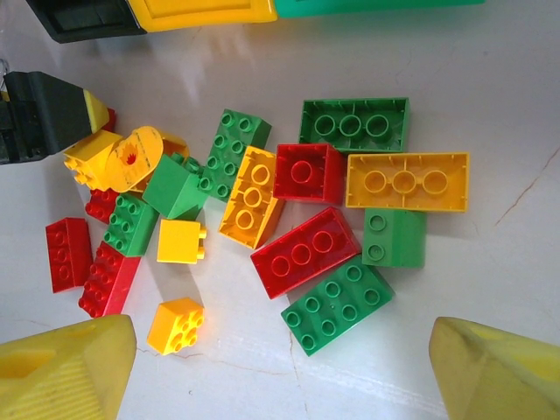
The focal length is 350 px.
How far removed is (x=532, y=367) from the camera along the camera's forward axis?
71 millimetres

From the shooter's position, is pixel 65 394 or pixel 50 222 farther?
pixel 50 222

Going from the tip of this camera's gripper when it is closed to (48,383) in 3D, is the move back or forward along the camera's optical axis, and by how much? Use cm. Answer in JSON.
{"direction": "back", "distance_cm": 3.2}

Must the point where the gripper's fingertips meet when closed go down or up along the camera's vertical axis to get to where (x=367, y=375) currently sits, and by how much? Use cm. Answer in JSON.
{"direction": "down", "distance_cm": 6.9}

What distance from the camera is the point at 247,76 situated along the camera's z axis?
0.871ft

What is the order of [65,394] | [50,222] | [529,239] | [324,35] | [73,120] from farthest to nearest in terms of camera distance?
[50,222], [73,120], [324,35], [529,239], [65,394]

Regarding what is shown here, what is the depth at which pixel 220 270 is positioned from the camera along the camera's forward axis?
0.864 feet

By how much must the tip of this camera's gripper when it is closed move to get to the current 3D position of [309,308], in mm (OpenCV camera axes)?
(17, 26, 114)

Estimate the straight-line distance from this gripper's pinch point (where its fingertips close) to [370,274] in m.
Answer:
0.115

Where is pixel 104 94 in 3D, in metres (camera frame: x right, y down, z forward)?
(-0.171, -0.114, 0.335)

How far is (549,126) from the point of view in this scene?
7.16 inches

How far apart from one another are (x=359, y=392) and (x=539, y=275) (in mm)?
123

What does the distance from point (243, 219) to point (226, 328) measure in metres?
0.087

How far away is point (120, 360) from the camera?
8.7 cm

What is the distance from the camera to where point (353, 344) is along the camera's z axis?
217mm

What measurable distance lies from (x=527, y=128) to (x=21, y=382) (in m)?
0.233

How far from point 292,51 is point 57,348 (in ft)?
0.778

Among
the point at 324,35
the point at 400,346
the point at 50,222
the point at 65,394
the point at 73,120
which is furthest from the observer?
the point at 50,222

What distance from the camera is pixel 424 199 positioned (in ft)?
0.617

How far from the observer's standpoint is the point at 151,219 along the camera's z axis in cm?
28.8

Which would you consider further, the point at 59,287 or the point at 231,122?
the point at 59,287

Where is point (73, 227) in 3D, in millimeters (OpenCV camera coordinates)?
(-190, 16, 316)

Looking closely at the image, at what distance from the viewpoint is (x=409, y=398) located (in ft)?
0.658

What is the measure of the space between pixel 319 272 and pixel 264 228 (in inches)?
1.86

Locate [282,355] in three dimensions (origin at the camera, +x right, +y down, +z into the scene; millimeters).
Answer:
(3, 101, 237)

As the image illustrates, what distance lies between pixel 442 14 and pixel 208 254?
22.7 cm
